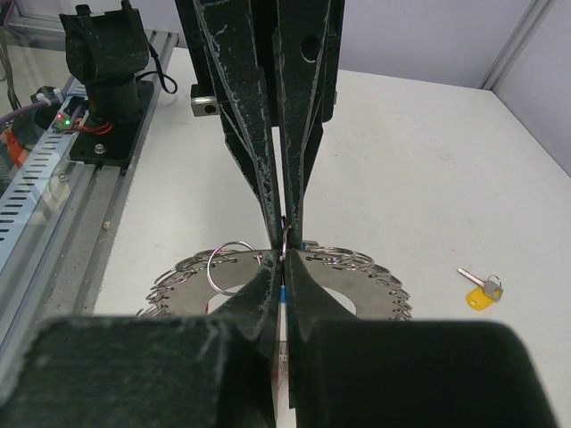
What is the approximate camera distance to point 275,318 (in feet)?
0.25

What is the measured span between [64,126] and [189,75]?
0.23 m

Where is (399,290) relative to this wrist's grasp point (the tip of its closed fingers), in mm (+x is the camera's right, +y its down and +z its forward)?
(55, 18, 17)

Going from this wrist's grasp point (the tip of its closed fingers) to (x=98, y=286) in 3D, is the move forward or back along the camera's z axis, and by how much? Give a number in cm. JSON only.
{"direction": "forward", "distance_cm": 17.7}

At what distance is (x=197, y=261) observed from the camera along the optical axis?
0.15 m

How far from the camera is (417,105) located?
26.57 inches

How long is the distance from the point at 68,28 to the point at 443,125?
23.37 inches

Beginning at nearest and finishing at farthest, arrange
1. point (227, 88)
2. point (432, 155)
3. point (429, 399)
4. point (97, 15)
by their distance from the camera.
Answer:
1. point (429, 399)
2. point (227, 88)
3. point (97, 15)
4. point (432, 155)

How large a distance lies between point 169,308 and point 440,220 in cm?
39.6

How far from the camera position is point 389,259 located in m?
0.41

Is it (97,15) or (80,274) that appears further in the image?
(97,15)

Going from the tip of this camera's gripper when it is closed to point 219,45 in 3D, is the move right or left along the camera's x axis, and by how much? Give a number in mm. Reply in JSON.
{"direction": "left", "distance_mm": 23}

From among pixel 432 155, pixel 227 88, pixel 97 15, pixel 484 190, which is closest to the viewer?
pixel 227 88

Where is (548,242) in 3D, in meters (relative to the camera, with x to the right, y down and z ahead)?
(0.359, 0.037, 0.472)

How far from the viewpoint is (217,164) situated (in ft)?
1.52

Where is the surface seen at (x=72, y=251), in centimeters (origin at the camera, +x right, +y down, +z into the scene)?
(-21.6, 3.6, 34.8)

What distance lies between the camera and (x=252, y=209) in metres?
0.42

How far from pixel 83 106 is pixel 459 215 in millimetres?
555

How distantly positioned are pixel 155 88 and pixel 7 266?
352mm

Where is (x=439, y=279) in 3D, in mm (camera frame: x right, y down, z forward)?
(176, 73, 398)

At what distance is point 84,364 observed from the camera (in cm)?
3.1

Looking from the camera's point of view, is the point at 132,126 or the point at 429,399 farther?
the point at 132,126

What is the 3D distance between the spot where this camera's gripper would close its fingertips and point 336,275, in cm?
2.5

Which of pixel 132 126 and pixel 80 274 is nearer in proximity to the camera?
pixel 80 274

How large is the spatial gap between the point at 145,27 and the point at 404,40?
21.28 inches

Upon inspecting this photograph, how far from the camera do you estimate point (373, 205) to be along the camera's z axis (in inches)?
18.20

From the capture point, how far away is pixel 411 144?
22.85 inches
